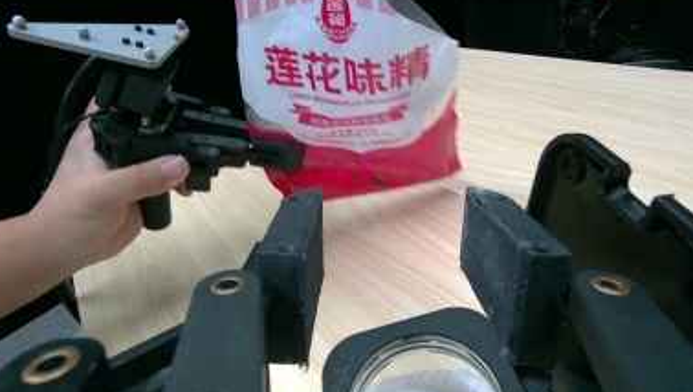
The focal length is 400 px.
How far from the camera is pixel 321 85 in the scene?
0.271 m

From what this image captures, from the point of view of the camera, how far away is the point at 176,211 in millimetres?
461

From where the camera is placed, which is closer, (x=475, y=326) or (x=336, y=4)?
(x=475, y=326)

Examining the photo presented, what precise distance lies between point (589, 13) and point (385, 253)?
183.9cm

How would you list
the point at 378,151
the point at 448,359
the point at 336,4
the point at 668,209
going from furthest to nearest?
the point at 378,151 > the point at 336,4 > the point at 448,359 > the point at 668,209

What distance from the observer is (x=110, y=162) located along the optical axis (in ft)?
0.857

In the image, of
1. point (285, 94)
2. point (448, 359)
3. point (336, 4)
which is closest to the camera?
point (448, 359)

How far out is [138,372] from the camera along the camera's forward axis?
6.5 centimetres

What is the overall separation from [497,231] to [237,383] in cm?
5.7

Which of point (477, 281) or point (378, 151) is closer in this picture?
point (477, 281)

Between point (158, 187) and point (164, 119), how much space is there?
4.6 centimetres

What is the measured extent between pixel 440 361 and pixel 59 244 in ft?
0.849

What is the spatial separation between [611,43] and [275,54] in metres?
1.922

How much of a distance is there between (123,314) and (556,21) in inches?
60.63

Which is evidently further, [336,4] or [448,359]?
[336,4]

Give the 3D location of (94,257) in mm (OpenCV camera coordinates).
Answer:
(-182, 44, 293)

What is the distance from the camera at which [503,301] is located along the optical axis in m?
0.080

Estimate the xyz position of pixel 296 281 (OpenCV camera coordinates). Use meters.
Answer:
(-0.009, 0.015, 0.072)

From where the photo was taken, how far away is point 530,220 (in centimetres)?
8.1

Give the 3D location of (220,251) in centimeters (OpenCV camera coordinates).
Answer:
(-11.8, 5.3, 37.9)

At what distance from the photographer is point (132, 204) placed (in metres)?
0.299

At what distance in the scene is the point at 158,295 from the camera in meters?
0.354

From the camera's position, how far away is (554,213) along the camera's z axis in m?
0.127
